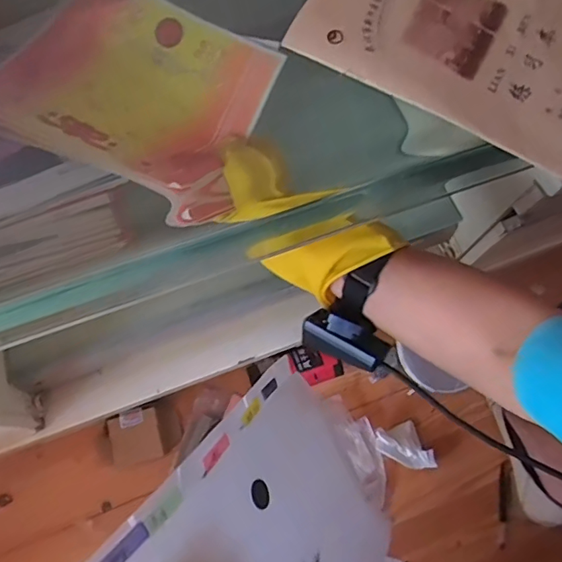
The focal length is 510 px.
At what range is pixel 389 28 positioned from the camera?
31.5 cm

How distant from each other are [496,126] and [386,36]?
8.9cm

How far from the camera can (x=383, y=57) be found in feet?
1.015

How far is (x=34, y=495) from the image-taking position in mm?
706

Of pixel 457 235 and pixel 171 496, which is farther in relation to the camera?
pixel 457 235

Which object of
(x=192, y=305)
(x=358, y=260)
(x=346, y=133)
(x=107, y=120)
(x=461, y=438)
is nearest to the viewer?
(x=358, y=260)

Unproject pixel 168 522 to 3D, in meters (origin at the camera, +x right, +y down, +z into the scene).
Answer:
(-0.075, 0.162, 0.346)

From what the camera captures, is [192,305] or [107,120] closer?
[107,120]

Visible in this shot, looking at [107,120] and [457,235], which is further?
[457,235]

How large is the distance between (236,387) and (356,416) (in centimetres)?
18.0

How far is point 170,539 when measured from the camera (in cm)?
34.1

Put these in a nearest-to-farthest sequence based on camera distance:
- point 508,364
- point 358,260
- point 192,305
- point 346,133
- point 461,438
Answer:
point 508,364
point 358,260
point 346,133
point 192,305
point 461,438

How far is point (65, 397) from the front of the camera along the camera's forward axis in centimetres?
63.8

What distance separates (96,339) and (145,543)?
35.8 cm

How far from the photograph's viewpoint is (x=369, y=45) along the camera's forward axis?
0.312m

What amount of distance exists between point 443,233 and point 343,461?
0.327 m

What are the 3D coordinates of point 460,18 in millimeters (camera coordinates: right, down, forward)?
(117, -172, 325)

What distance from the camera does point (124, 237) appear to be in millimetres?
628

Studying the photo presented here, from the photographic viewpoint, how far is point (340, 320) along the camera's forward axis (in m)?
0.402

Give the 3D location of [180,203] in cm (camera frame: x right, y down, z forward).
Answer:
(-8.9, -6.8, 44.7)

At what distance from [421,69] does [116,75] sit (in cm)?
36.8

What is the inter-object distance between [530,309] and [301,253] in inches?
6.81

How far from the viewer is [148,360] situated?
659 mm
